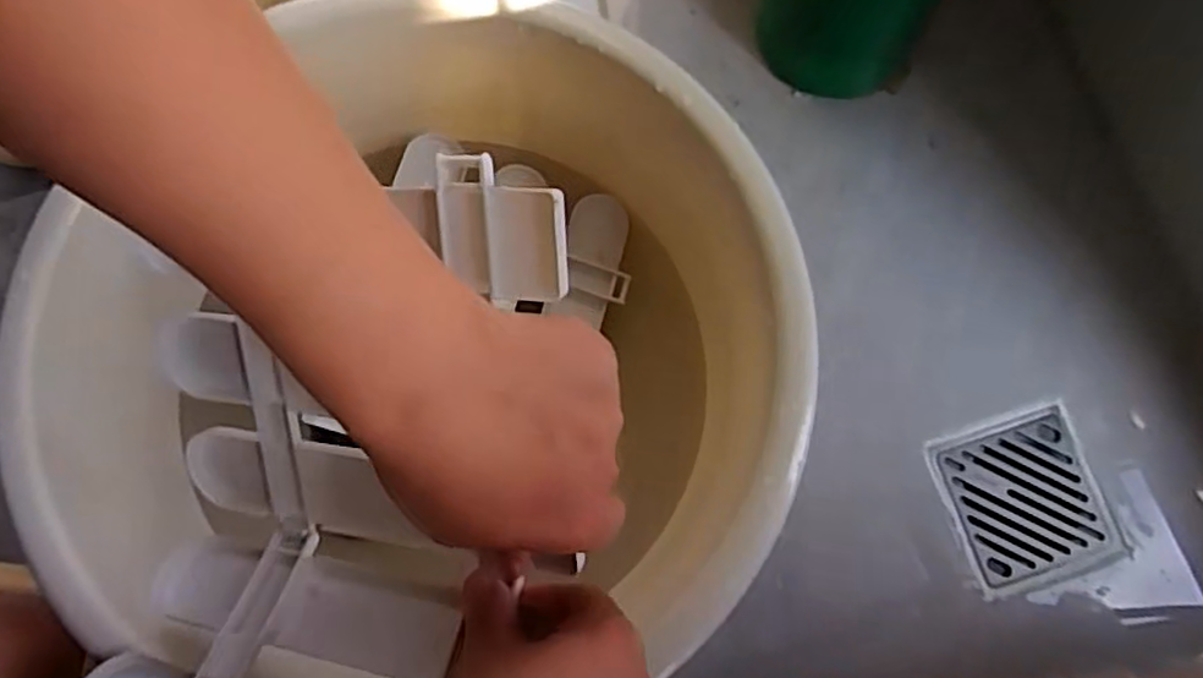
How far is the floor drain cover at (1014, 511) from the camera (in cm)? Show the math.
Edge pixels: (988, 423), (1060, 580)
True span ≈ 11.6 cm
Apparent span = √((1060 − 988)² + (580 − 423)²) = 173 px
Focal length ≈ 800 px
Depth = focal length × true span ÷ apparent span = 800 × 11.6 ÷ 173 = 53.6 cm
